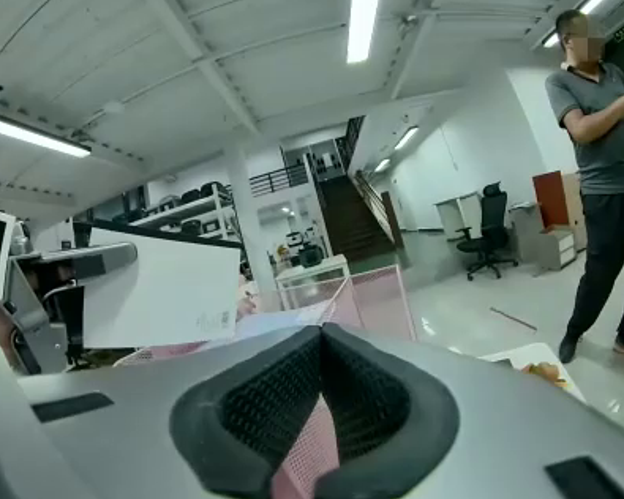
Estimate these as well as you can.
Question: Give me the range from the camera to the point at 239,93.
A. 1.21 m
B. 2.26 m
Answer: B. 2.26 m

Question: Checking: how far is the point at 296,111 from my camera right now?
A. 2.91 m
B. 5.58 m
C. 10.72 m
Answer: A. 2.91 m

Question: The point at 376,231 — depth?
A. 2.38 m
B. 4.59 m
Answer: B. 4.59 m

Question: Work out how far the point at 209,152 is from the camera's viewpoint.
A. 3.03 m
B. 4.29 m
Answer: A. 3.03 m

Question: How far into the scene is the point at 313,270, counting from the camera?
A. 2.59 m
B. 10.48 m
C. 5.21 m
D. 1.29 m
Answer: A. 2.59 m

